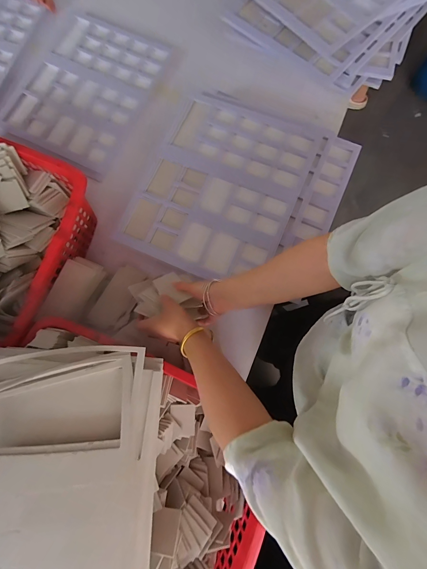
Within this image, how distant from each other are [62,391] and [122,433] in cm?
10.2

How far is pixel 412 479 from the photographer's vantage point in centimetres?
16.1

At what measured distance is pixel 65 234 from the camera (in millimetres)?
501

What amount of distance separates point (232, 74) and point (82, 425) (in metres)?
0.893

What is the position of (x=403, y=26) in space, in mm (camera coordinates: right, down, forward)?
(493, -669, 694)

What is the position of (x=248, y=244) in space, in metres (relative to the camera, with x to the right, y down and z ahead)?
(0.076, -0.088, 0.587)

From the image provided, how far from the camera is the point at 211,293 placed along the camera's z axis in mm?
471

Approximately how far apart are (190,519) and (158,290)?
0.396 m

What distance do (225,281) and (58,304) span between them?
1.162ft

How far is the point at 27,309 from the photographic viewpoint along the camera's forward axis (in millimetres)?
492

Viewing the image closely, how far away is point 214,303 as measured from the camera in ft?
1.543

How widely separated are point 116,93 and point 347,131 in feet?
4.874

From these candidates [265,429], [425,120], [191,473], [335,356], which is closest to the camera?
[265,429]

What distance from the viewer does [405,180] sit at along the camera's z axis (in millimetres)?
1823

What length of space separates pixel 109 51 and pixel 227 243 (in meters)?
0.682

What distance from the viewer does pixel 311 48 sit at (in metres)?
0.648

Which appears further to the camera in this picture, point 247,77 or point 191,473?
point 247,77

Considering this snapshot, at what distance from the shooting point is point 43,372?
378mm

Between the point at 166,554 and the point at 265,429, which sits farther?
the point at 166,554

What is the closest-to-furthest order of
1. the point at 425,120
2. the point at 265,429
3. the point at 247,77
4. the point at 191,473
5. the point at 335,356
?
the point at 265,429, the point at 335,356, the point at 191,473, the point at 247,77, the point at 425,120

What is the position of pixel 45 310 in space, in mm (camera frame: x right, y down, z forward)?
(-336, 52, 534)

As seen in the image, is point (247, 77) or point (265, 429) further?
point (247, 77)

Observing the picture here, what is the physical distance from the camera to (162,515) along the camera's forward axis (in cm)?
41.8
